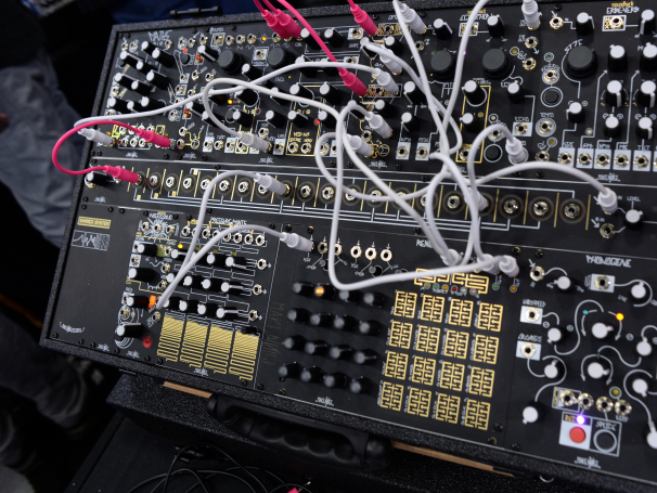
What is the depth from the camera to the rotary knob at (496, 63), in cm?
38.2
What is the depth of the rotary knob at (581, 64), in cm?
36.1
